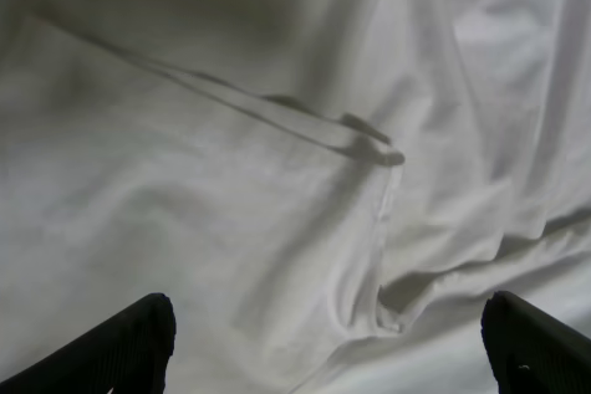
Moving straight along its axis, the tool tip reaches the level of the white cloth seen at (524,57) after 16.5 cm.
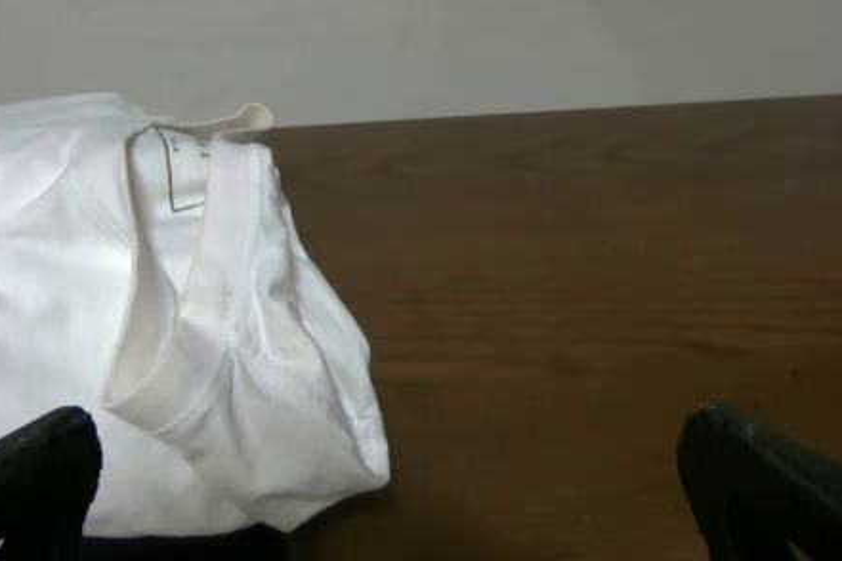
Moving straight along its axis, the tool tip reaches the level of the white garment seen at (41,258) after 10.2 cm.
